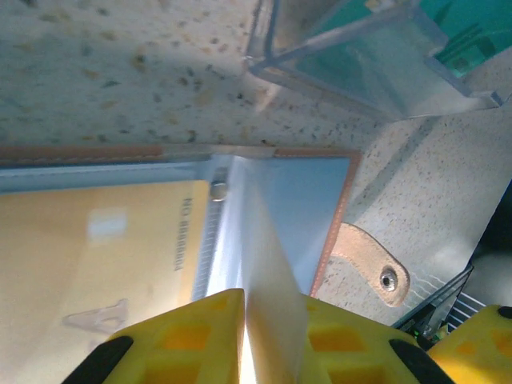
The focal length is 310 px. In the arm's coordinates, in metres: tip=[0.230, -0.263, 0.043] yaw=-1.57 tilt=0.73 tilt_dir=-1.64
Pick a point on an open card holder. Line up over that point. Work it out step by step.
Open card holder: at (307, 200)
Spot straight below the gripper: (201, 252)
Gap right in the image ≈ 0.054 m
Gap up in the image ≈ 0.003 m
Image right, in the arm's axes = (cos(yaw), sin(yaw)) = (cos(-1.57), sin(-1.57)) = (0.001, -1.000)
Image up, in the arm's axes = (-sin(yaw), cos(yaw)) = (1.000, 0.001)
Move = gap right × image right + gap up × image up = 0.054 × (0.001, -1.000) + 0.003 × (1.000, 0.001) = (0.003, -0.054) m
New position = tip + move = (0.230, -0.263) + (0.003, -0.054) = (0.233, -0.317) m
Length of the move = √(0.003² + (-0.054)²) = 0.054 m
Lined up before the move (within 0.02 m)? 0.054 ≥ 0.02, so no
